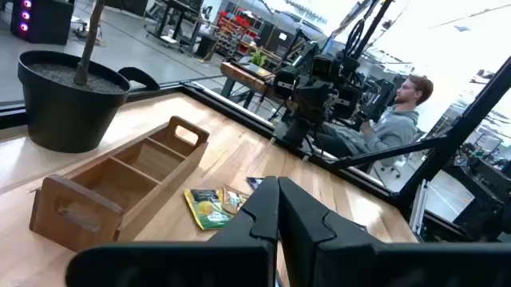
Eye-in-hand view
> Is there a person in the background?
Yes, someone is seated there.
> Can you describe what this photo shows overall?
A light wooden tabletop holds a wooden carrier, a potted plant and some small colourful packets, with black gripper parts in the foreground. Behind it is a busy workshop with black mechanical equipment and shelves. A person is sitting on the right side of the background.
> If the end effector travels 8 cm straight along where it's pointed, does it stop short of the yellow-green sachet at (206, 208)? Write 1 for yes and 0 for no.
1
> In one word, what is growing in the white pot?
Black
